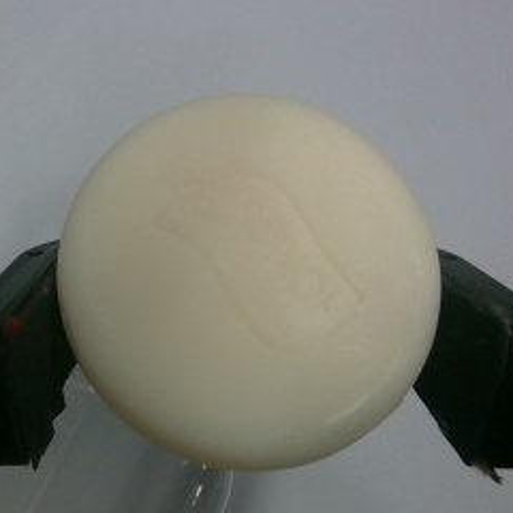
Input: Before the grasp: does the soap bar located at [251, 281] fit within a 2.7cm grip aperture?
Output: no
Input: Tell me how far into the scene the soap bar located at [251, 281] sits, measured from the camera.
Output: 6.9cm
